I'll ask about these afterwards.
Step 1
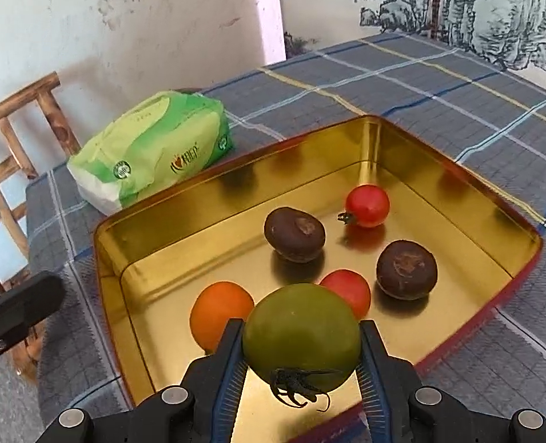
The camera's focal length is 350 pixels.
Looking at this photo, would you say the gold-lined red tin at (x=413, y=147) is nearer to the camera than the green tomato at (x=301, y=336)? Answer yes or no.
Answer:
no
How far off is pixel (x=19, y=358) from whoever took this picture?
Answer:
around 0.533 metres
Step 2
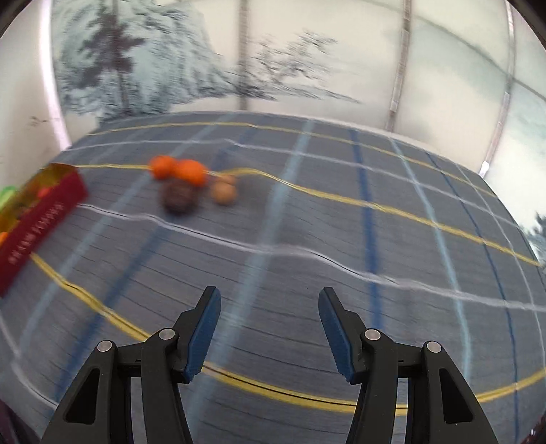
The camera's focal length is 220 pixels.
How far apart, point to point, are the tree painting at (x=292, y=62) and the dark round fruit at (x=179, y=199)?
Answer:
around 0.608 metres
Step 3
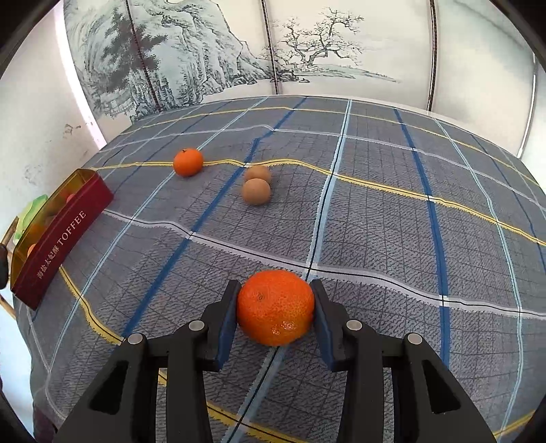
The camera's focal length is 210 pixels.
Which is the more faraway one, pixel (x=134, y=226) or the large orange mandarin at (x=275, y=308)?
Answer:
pixel (x=134, y=226)
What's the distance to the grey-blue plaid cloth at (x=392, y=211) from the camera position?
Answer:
around 0.164 metres
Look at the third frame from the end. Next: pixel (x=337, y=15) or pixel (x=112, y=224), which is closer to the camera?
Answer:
pixel (x=112, y=224)
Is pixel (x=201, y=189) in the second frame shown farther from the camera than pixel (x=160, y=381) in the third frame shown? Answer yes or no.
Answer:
yes
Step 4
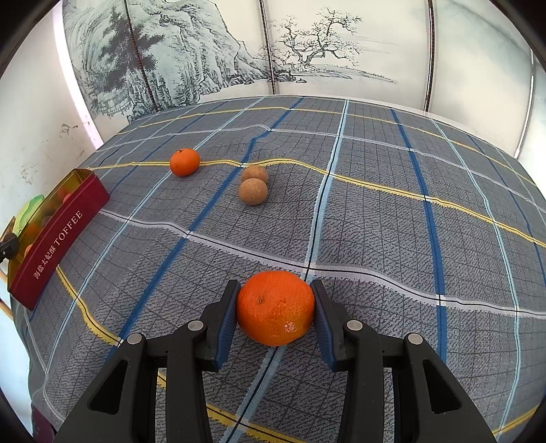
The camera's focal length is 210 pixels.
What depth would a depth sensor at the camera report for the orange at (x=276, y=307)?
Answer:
around 0.091 metres
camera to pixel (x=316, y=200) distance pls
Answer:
around 0.183 metres
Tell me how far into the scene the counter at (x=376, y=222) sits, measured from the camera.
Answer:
around 0.160 metres
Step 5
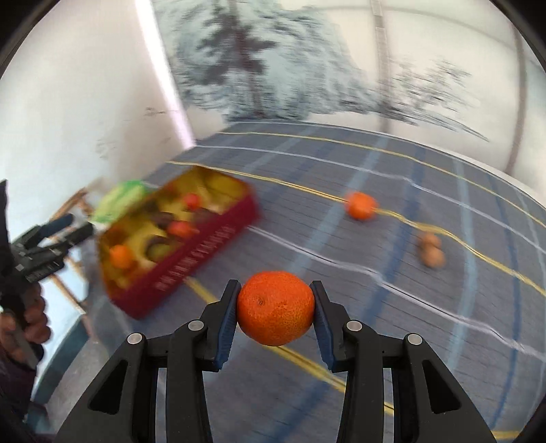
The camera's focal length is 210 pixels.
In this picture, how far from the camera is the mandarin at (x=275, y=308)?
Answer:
around 0.090 metres
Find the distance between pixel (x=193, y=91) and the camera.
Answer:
around 0.819 metres
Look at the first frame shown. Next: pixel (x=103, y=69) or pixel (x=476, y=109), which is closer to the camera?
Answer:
pixel (x=476, y=109)
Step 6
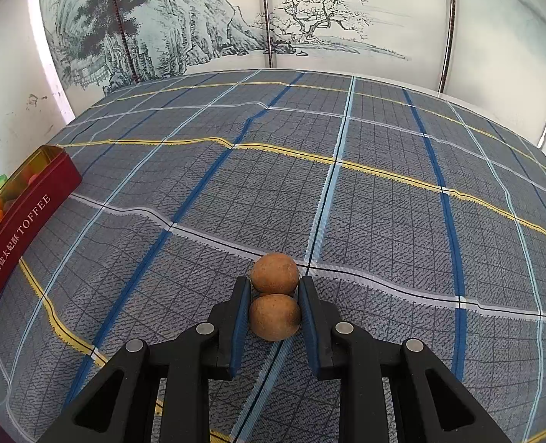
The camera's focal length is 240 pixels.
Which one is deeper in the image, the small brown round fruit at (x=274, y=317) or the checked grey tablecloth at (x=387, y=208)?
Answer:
the checked grey tablecloth
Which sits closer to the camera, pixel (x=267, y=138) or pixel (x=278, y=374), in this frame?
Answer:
pixel (x=278, y=374)
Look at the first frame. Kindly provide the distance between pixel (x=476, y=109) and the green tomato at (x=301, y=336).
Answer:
around 0.412 metres
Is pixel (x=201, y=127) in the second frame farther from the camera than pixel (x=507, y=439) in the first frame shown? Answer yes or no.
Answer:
yes
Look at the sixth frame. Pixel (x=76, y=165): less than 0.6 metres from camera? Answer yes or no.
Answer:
yes
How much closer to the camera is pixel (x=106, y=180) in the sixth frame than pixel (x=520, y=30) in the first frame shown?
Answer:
0.263 metres
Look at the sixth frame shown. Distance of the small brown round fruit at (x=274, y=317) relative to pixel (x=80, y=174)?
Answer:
around 0.304 metres
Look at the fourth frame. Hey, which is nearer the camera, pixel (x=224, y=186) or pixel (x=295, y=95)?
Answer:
pixel (x=224, y=186)
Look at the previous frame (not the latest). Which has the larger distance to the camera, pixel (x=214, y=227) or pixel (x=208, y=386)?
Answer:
pixel (x=214, y=227)
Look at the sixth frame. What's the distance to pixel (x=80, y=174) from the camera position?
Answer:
around 0.231 metres
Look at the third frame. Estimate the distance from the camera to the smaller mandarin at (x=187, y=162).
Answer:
around 0.226 metres
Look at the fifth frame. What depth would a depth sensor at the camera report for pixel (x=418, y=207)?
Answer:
around 0.262 metres
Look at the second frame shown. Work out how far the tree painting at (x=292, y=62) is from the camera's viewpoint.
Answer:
around 0.562 metres
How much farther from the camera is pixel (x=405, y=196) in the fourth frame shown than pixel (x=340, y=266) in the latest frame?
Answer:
0.038 metres
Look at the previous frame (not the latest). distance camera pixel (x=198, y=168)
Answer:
around 0.368 metres
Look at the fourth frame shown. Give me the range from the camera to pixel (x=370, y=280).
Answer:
around 0.128 metres
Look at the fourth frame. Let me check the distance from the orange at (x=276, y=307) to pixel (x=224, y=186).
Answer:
around 0.155 metres
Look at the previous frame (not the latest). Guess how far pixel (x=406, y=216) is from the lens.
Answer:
around 0.253 metres
